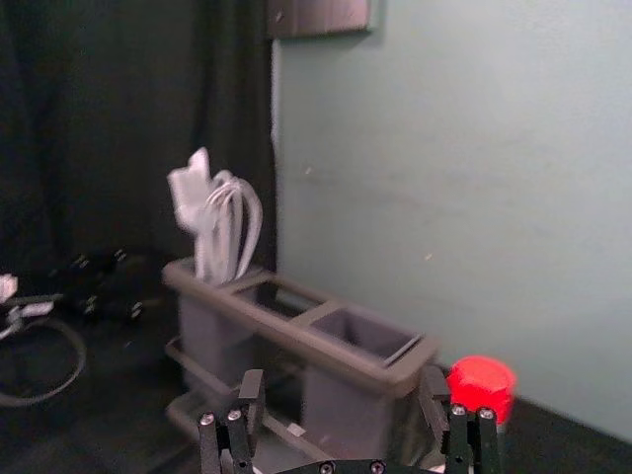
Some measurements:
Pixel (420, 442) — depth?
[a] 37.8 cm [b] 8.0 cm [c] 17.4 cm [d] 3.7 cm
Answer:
a
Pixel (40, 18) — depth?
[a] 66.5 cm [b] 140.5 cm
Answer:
a
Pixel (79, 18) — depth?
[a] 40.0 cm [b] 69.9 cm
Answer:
b
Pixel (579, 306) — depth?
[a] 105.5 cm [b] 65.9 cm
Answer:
b
